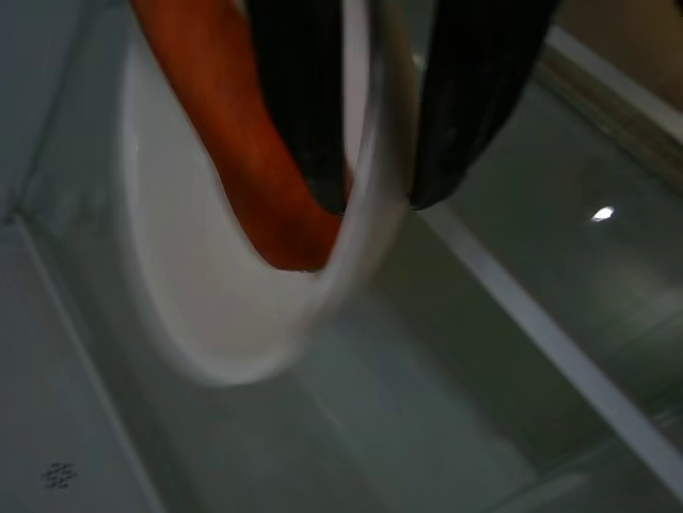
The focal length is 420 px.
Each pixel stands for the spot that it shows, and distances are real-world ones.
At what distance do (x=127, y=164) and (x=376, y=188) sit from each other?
19.3cm

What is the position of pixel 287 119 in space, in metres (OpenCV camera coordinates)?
(-0.009, -0.025, 0.072)

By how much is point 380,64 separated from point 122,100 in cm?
20.8

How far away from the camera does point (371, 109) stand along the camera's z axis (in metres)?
0.074

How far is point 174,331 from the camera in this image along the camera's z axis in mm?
184

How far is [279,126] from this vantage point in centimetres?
7.6

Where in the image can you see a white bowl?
(229,322)

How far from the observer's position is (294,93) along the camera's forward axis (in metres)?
0.068

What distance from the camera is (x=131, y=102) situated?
0.221 meters

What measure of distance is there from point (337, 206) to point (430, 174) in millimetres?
21

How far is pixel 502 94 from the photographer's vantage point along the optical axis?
66 millimetres

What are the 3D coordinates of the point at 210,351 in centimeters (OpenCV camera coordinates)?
(-5.0, 3.3, 16.4)

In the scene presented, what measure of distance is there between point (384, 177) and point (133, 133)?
19.2cm

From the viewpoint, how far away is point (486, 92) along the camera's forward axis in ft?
0.213

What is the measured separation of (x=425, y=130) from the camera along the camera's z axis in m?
0.072
